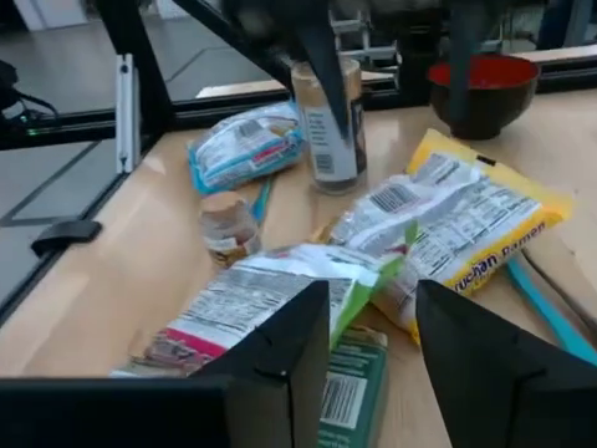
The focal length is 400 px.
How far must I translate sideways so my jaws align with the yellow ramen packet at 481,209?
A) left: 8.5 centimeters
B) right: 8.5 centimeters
B)
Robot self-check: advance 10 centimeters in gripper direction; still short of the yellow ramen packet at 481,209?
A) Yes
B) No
A)
